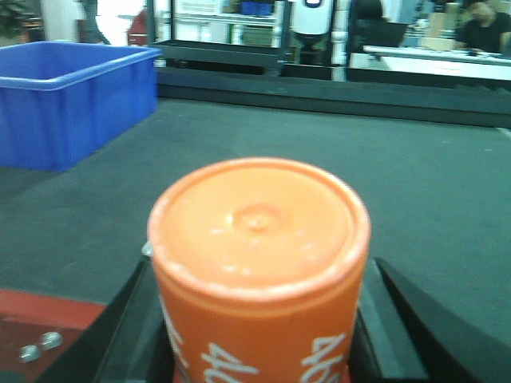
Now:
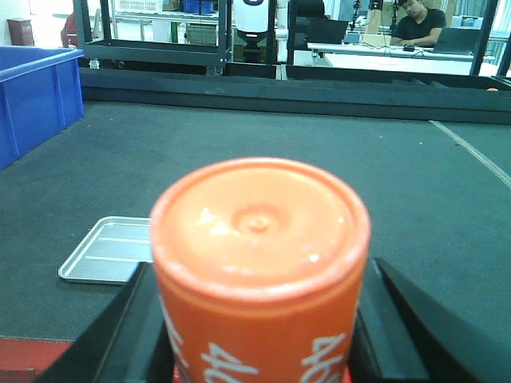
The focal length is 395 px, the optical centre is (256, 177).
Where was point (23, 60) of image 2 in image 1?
[105, 58]
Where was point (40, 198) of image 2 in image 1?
[122, 184]
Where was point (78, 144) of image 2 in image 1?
[151, 136]
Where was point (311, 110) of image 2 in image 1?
[372, 113]
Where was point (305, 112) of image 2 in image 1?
[365, 115]
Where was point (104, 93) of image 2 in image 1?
[172, 91]
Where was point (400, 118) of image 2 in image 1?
[465, 124]
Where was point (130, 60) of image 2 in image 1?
[194, 60]
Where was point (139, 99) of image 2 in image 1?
[204, 97]
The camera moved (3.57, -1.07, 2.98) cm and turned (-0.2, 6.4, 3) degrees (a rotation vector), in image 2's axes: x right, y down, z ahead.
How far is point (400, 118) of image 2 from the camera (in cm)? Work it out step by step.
Match in image 1: (465, 124)
Lens distortion: small
Corrected for the turn = (465, 124) rotated by (0.2, -6.4, -3) degrees = (409, 116)
Shift in x = 409 − 400 = 9 px, too small to triangulate
Estimated depth ≈ 117.7 cm
